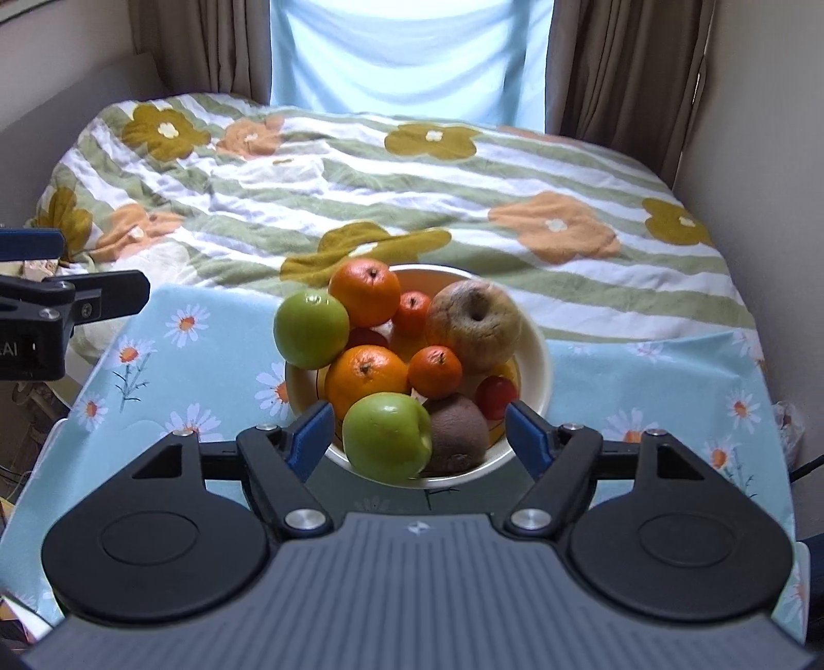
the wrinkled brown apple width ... 7.2 cm.
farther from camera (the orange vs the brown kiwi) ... The orange.
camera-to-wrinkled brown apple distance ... 27.0 cm.
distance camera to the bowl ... 28.6 cm.
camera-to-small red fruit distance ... 26.8 cm.
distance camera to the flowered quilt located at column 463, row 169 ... 90.8 cm.
